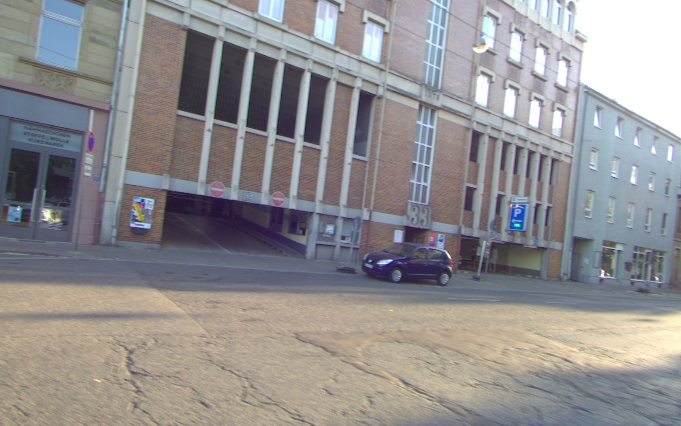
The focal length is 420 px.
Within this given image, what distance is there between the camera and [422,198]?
22.3 metres

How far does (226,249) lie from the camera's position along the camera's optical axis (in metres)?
17.8

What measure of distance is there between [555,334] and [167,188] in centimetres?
1281

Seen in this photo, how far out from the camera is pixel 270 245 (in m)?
20.7

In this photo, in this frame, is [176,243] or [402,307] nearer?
[402,307]

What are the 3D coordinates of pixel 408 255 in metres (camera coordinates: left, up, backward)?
(-2.61, -1.57, -16.20)

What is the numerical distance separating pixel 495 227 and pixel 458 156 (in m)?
4.23

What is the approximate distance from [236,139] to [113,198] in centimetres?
501

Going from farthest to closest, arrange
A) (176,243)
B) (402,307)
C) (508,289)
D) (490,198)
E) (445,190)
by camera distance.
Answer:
1. (490,198)
2. (445,190)
3. (508,289)
4. (176,243)
5. (402,307)

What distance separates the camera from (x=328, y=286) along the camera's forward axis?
11372mm

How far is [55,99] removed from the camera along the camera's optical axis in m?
13.1

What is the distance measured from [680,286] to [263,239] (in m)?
41.8

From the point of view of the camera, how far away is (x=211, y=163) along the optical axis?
16.2 metres

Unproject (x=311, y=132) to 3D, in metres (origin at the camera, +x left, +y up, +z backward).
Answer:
(1.85, 4.80, -26.12)

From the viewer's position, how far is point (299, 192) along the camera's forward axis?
60.2 ft

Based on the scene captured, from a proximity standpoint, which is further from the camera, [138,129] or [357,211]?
[357,211]

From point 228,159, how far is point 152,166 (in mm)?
2902

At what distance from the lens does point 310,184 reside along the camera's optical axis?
1869cm

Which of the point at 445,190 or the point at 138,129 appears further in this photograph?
the point at 445,190

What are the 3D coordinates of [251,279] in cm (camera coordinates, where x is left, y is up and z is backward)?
(235, -167, -1090)

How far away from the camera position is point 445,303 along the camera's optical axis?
10.7m

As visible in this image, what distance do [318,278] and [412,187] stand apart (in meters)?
10.4

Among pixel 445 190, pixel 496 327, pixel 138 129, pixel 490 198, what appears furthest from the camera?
pixel 490 198
